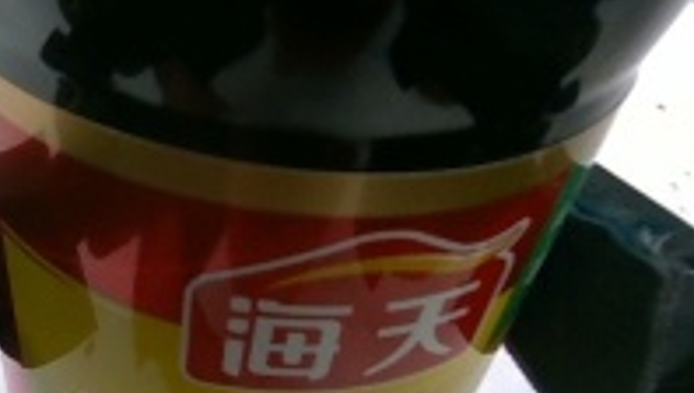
1. How far back from the lens is the spot at pixel column 36, row 289?
58 millimeters
2. Now determine: the spot at pixel column 650, row 307 or the spot at pixel column 205, row 264, which is farther from the camera?
the spot at pixel column 650, row 307
3. Report the depth value at the spot at pixel column 61, row 75.
44 millimeters
